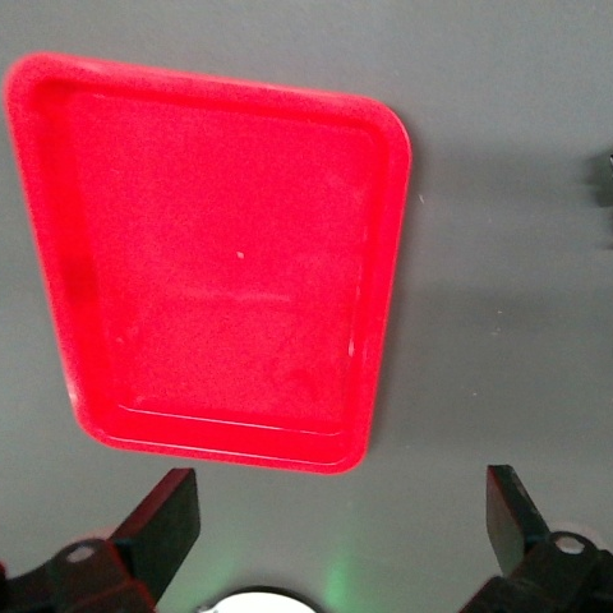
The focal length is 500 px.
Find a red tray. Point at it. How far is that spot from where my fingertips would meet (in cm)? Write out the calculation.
Where the fingertips would meet: pixel (344, 499), depth ≈ 16.4 cm
Red tray: pixel (216, 217), depth ≈ 37.9 cm
Ahead = object depth - fingertip depth = 37.9 - 16.4 = 21.5 cm
Right of the fingertips ≈ -11.2 cm
Down from the fingertips ≈ -13.4 cm
Straight-line distance = sqrt(ahead^2 + right^2 + down^2) = sqrt(21.5^2 + (-11.2)^2 + (-13.4)^2) = 27.7 cm
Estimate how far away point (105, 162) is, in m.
0.361
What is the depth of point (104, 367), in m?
0.444
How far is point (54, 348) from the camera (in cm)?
44.3
